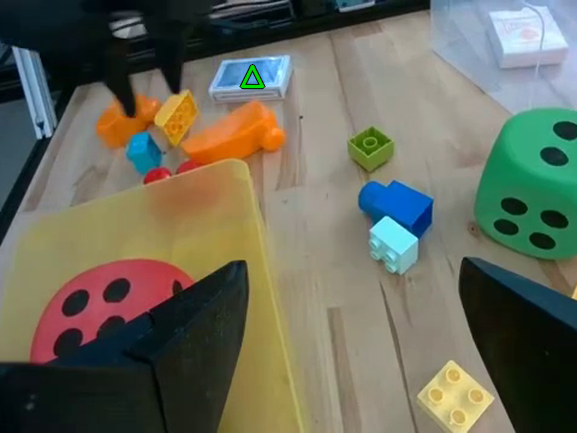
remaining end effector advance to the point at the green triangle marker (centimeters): 41.2
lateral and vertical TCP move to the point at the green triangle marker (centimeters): 10.3 left, then 4.6 up
